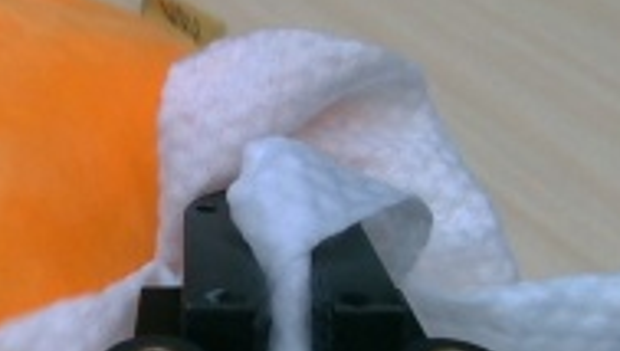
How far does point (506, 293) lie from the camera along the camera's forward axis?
4.30 inches

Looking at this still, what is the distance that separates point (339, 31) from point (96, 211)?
211 mm

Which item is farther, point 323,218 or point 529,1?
point 529,1

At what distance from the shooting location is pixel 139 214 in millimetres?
110

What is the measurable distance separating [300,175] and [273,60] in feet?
0.093

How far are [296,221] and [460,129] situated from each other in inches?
7.14

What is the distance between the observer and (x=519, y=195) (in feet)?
0.800

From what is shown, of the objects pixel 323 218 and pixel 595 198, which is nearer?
pixel 323 218

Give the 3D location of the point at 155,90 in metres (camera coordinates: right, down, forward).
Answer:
(-0.027, -0.015, 0.123)

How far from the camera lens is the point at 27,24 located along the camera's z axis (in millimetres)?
119

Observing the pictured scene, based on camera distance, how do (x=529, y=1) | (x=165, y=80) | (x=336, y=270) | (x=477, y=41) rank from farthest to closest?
(x=529, y=1) > (x=477, y=41) > (x=165, y=80) > (x=336, y=270)

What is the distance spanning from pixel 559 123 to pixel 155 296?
21.6 cm

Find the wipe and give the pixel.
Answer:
(349, 152)

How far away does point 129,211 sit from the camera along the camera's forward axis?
0.356 feet

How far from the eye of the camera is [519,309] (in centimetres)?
10.7

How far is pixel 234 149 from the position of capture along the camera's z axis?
113 millimetres

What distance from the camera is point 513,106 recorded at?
10.84 inches

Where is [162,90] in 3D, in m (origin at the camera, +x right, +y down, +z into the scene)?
(-0.026, -0.015, 0.122)
